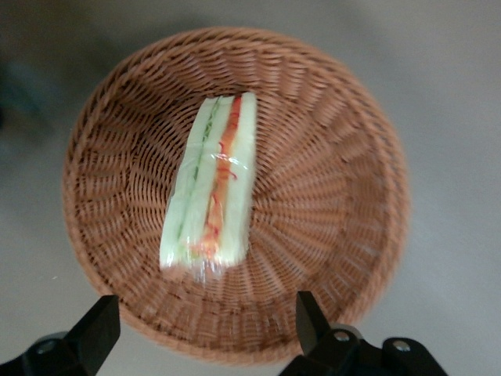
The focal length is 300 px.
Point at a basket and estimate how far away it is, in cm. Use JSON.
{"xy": [331, 195], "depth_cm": 28.3}
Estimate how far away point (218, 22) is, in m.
0.269
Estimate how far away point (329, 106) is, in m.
0.248
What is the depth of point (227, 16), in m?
0.267
